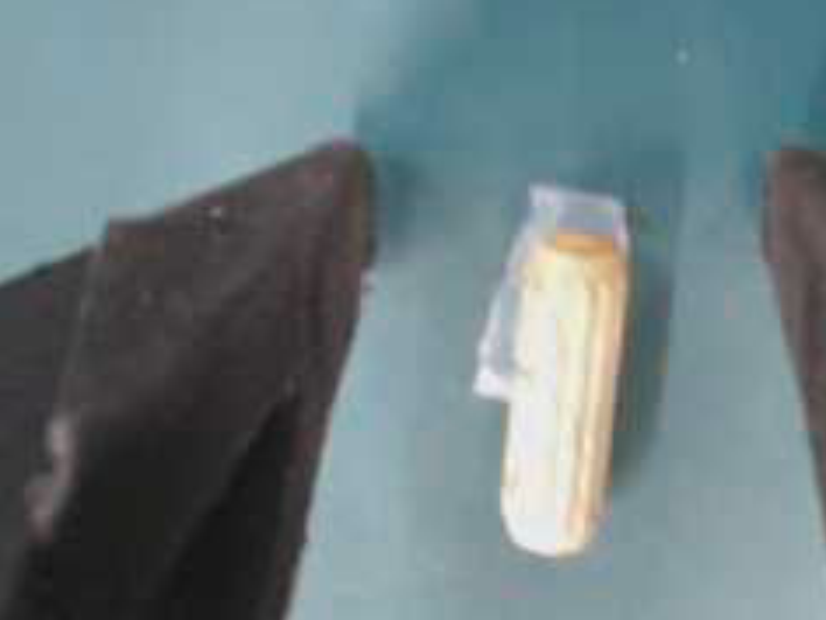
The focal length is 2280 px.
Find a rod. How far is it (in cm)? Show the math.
Location: (565, 394)
Opposite edges: (528, 553), (578, 188)
Apparent size = sqrt((578 - 528)^2 + (553 - 188)^2) = 368 px
Real size ≈ 3.0 cm
Distance from the camera = focal length * real size / apparent size = 2280 * 3.0 / 368 = 18.6 cm
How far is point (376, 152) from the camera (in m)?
0.184
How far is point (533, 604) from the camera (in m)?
0.194
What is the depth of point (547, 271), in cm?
17.9
